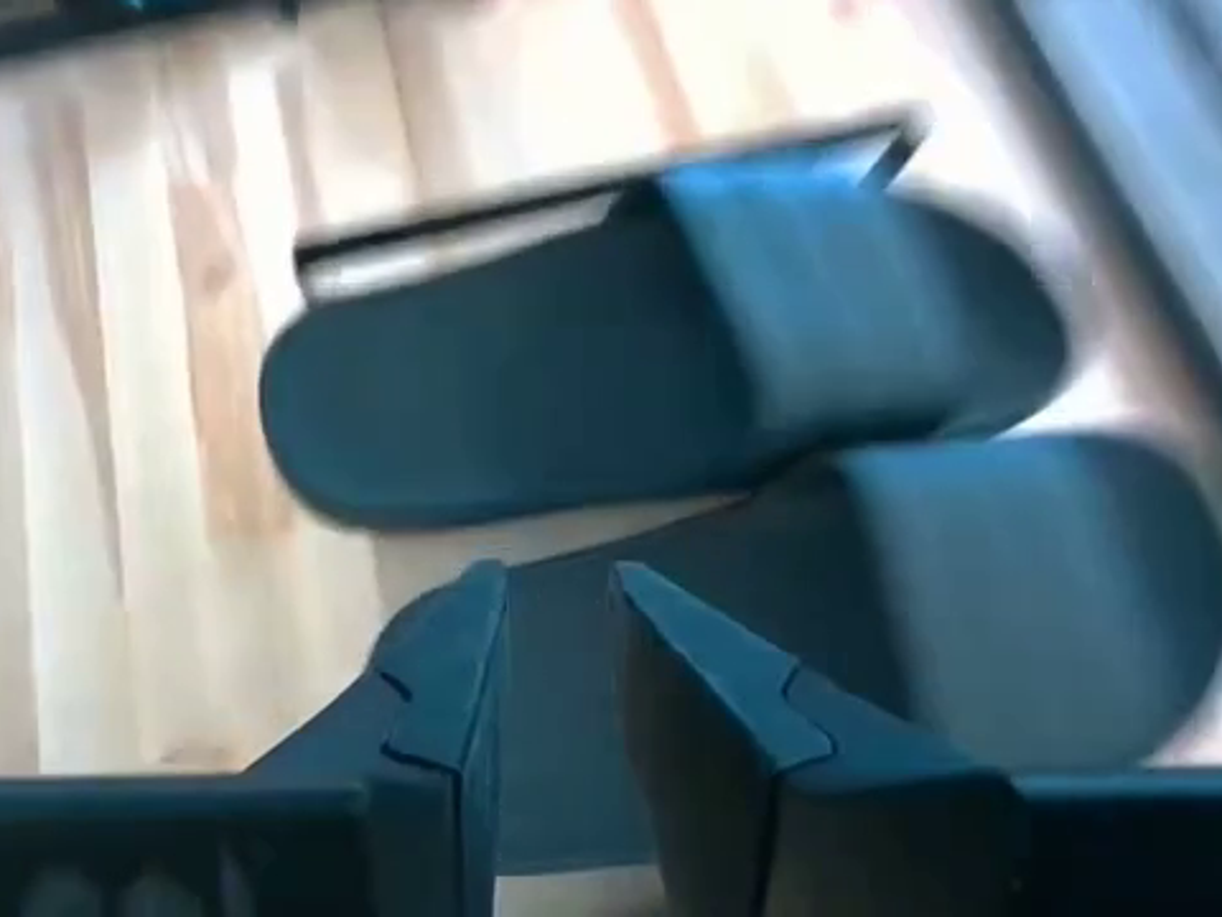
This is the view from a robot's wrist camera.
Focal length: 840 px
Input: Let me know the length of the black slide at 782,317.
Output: 22.9cm
